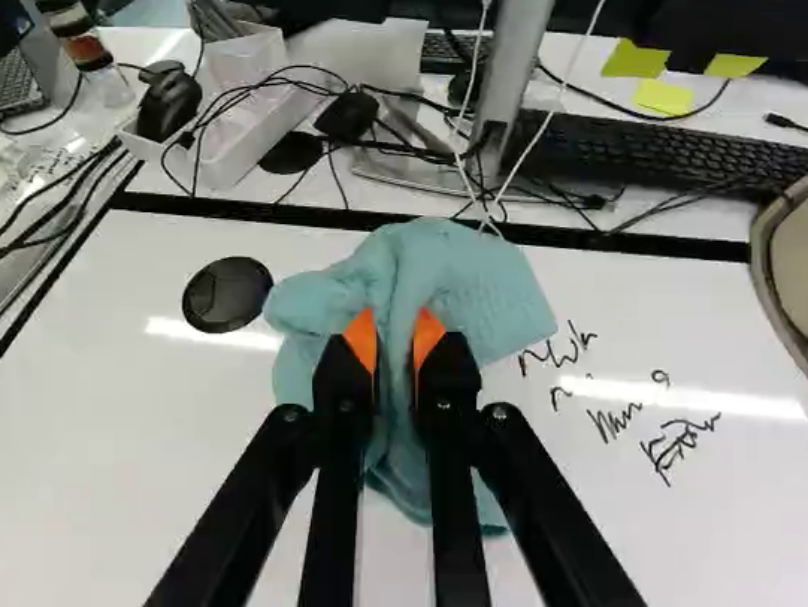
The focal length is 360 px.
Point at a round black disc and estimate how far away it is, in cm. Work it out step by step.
Location: (226, 295)
Endpoints: (194, 327), (258, 262)
Size in the image = √((258 - 194)² + (327 - 262)²) = 91 px
Actual size ≈ 8.8 cm
Depth = focal length · actual size / size in the image = 360 · 8.8 / 91 = 34.8 cm
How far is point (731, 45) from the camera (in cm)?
36.0
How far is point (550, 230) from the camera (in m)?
0.411
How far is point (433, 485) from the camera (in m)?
0.100
